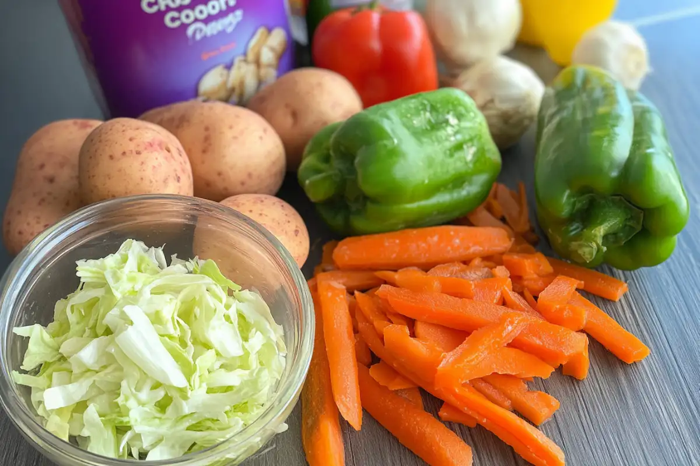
What is the distance between the camera and the garlic bulb at pixel (503, 96)? [cm] Just the number.
50.2

How far into the scene is the green bell pepper at pixel (606, 173), counting from the camera? [cm] Just the number.
42.3

What distance is the red potato at pixel (225, 148) from the camera at? [cm] Just the number.
44.1

In the actual world, the red potato at pixel (225, 148) is how far from the sliced carrot at pixel (480, 316)? [cm] Just the number.
15.2

Please tell me the depth of the sliced carrot at pixel (480, 316) as seen from the camera. [cm] Just the number.
40.2

distance camera the spot at pixel (61, 190)
[cm] Just the number.
42.6

